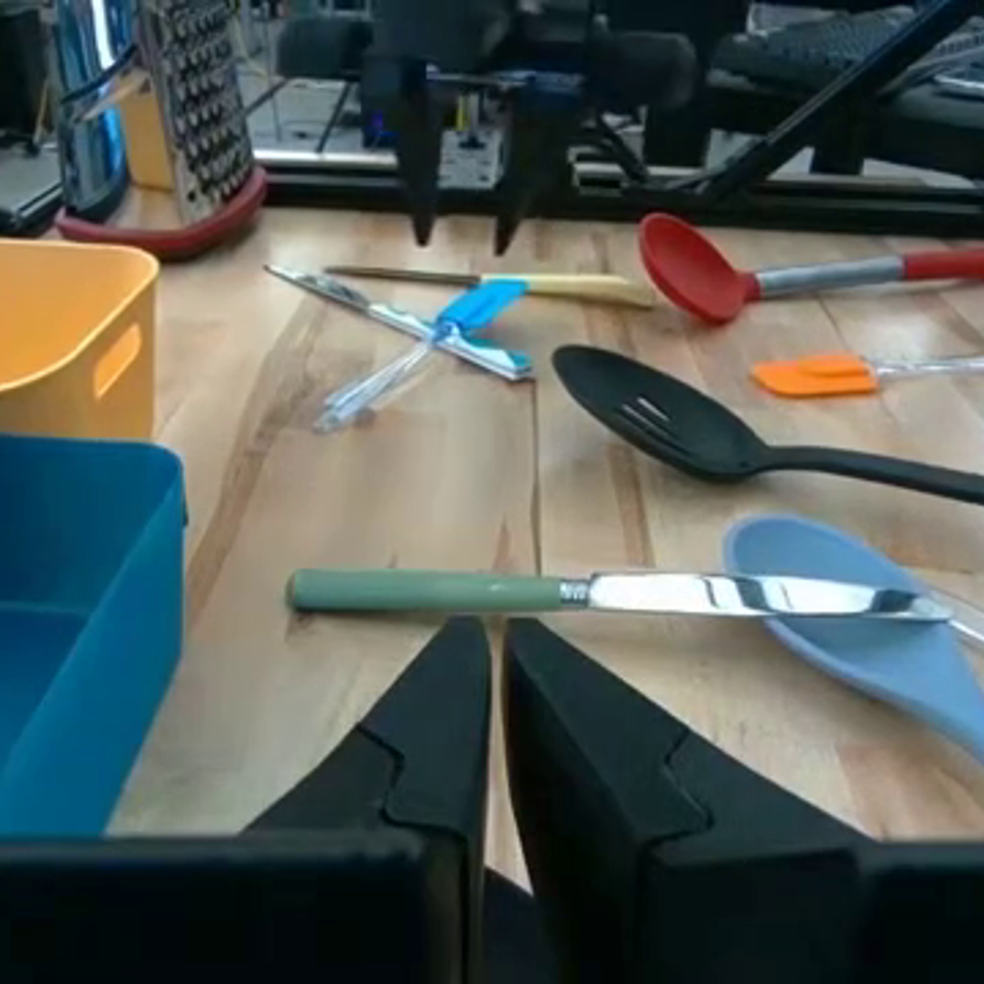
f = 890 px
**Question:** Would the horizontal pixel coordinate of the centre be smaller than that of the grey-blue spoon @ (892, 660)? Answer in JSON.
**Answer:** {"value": "yes"}

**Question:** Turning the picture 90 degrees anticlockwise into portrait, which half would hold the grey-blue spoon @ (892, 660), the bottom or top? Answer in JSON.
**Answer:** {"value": "top"}

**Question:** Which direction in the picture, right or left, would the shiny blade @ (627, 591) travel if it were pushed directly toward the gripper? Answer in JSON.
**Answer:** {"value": "left"}

